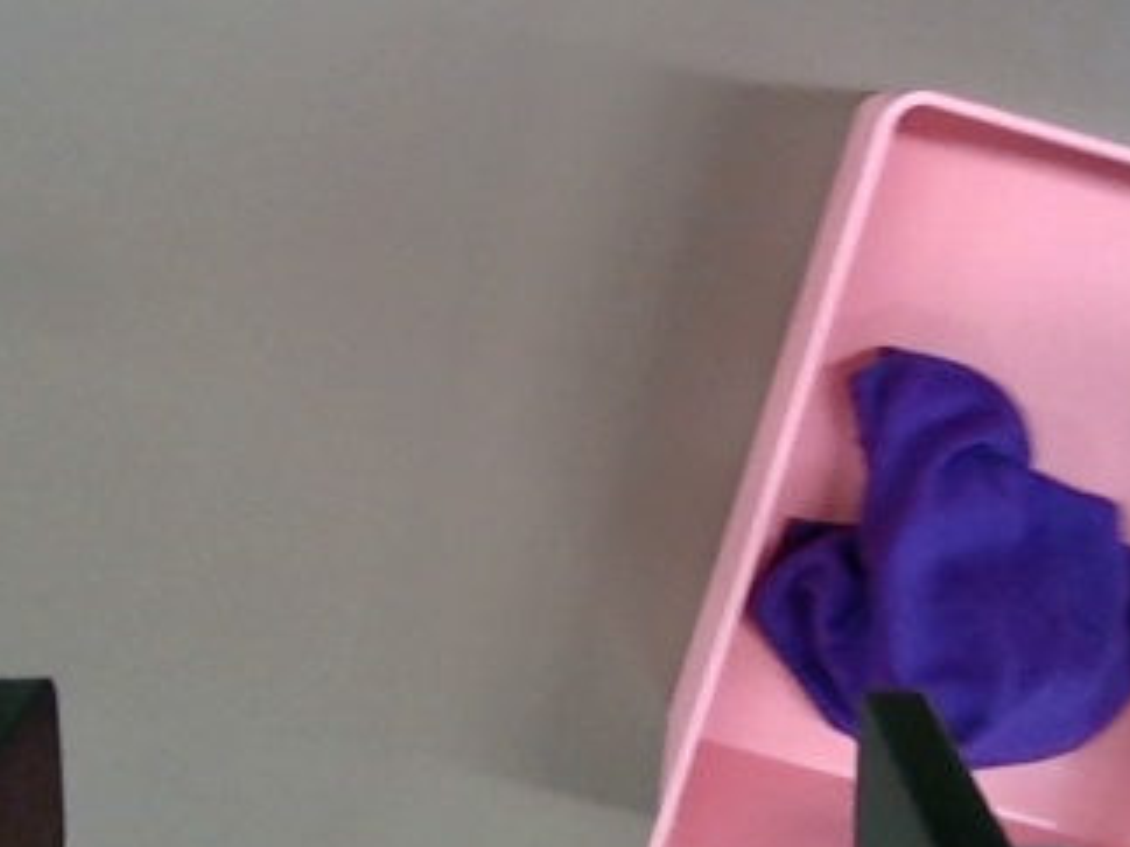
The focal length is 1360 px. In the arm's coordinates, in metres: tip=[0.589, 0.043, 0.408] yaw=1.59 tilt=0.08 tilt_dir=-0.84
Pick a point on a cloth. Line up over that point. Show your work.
Cloth: pixel (984, 586)
Spot straight below the gripper: (588, 198)
Error right in the image ≈ 0.157 m
Error up in the image ≈ -0.147 m
Image right, in the arm's axes = (cos(yaw), sin(yaw)) = (cos(1.59), sin(1.59)) = (-0.019, 1.000)
Image up, in the arm's axes = (-sin(yaw), cos(yaw)) = (-1.000, -0.019)
Move = error right × image right + error up × image up = 0.157 × (-0.019, 1.000) + (-0.147) × (-1.000, -0.019) = (0.144, 0.160) m
New position = tip + move = (0.589, 0.043) + (0.144, 0.160) = (0.733, 0.203) m
Length of the move = √(0.144² + 0.160²) = 0.215 m
Lined up before moving (within 0.02 m)? 0.215 ≥ 0.02, so no
